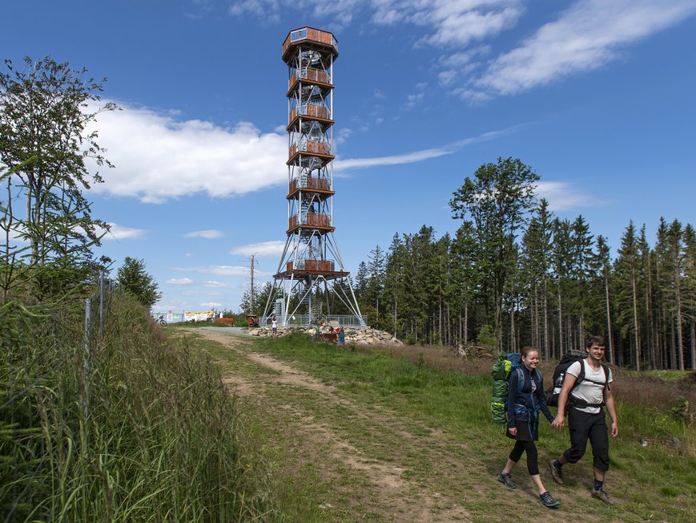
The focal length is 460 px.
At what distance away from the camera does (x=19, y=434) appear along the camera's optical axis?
246 cm

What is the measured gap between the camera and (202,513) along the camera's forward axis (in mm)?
2807

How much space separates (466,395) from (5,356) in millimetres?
9283

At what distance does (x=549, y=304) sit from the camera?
202 ft

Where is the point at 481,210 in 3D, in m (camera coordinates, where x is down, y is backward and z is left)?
(-2.63, -23.93, -6.91)

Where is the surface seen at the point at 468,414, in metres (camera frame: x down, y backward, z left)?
(2.88, -8.72, -2.28)

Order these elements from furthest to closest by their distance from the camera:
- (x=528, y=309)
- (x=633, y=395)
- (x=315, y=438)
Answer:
(x=528, y=309) → (x=633, y=395) → (x=315, y=438)

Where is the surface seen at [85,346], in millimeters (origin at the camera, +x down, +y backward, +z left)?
(660, -3480, 2032)

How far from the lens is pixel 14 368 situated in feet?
7.88

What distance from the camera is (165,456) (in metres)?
2.97

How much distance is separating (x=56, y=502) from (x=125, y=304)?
27.0 ft

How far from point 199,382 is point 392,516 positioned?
2.33 m

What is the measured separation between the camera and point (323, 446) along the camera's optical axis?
6.50 m

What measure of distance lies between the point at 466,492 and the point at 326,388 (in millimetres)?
6424

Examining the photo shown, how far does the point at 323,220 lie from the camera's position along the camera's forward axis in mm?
34773

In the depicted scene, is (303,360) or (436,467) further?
(303,360)

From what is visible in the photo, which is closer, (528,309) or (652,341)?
(652,341)

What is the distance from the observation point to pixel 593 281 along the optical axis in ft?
209

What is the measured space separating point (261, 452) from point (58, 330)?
75.3 inches

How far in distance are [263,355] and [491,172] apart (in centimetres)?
1424

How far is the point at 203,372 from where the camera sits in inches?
150

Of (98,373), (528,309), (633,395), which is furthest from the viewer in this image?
(528,309)

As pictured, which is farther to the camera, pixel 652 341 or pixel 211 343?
pixel 652 341
